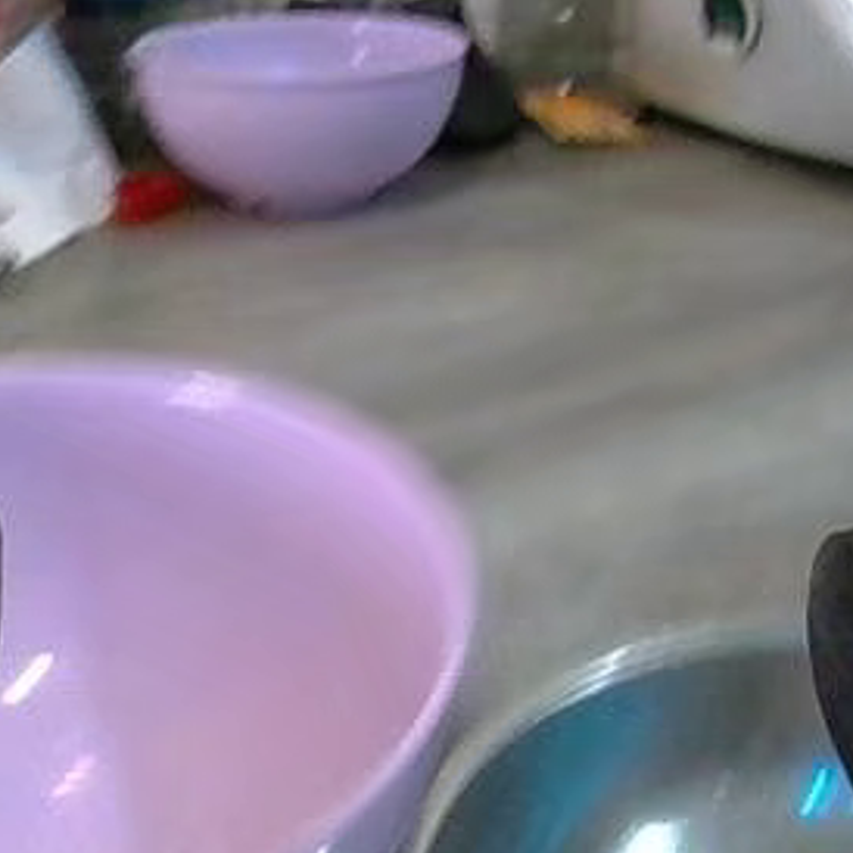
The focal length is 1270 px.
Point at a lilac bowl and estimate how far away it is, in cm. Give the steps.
Location: (337, 113)
Opposite edges: (147, 113), (449, 113)
Apparent size = 449 - 147 = 302 px
Real size ≈ 12.3 cm
Depth = focal length · real size / apparent size = 1270 · 12.3 / 302 = 51.7 cm
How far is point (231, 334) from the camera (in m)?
0.42
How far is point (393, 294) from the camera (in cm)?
45.2
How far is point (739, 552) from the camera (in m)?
0.29
